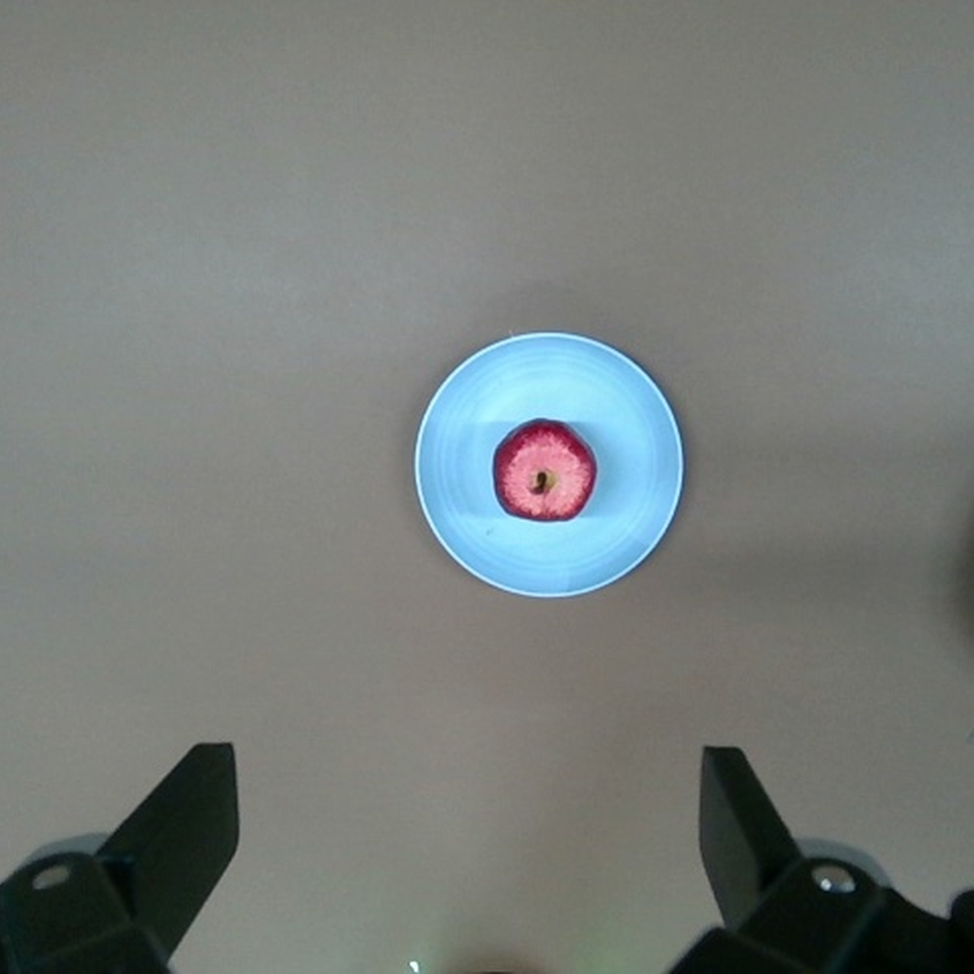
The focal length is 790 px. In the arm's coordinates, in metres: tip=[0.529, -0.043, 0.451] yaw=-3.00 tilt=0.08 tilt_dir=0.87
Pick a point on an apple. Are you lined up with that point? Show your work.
Apple: pixel (544, 465)
Where the gripper would land: (537, 507)
Offset right in the picture ≈ 0.005 m
Offset up in the picture ≈ 0.029 m
Picture right, in the arm's axes = (cos(yaw), sin(yaw)) = (cos(-3.00), sin(-3.00)) = (-0.990, -0.141)
Picture up, in the arm's axes = (-sin(yaw), cos(yaw)) = (0.141, -0.990)
Move = offset right * picture right + offset up * picture up = 0.005 * (-0.990, -0.141) + 0.029 * (0.141, -0.990) = (-0.001, -0.029) m
Target = tip + move = (0.529, -0.043) + (-0.001, -0.029) = (0.528, -0.072) m
Length of the move = sqrt((-0.001)^2 + (-0.029)^2) = 0.029 m
Lined up (within 0.02 m)? 0.029 >= 0.02, so no
